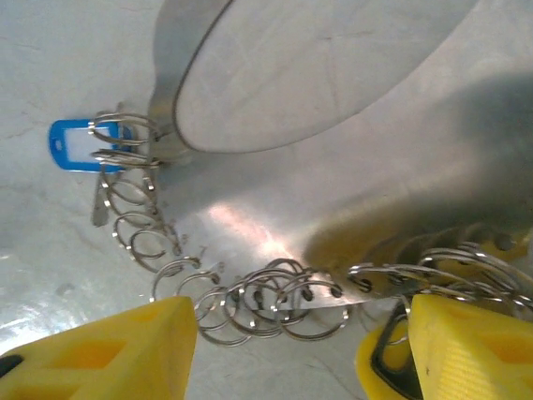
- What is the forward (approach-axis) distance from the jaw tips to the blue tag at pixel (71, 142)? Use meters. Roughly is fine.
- 0.08 m.
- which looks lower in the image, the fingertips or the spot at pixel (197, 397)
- The spot at pixel (197, 397).
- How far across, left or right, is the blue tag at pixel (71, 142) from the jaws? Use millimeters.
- Left: 98 mm.
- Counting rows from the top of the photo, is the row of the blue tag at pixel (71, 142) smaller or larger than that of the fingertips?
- Smaller.
